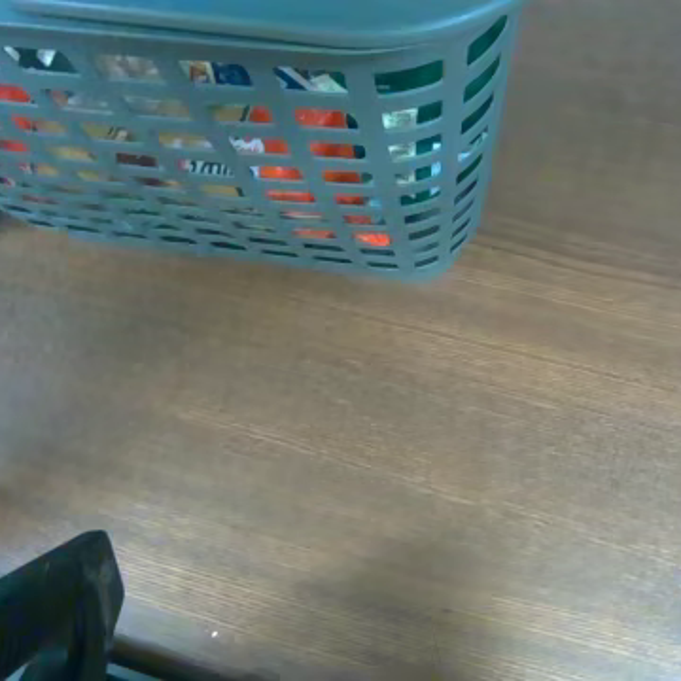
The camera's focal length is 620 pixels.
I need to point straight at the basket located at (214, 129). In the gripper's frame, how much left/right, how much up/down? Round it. 9 cm left; 4 cm up
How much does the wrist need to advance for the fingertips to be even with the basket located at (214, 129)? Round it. 20 cm
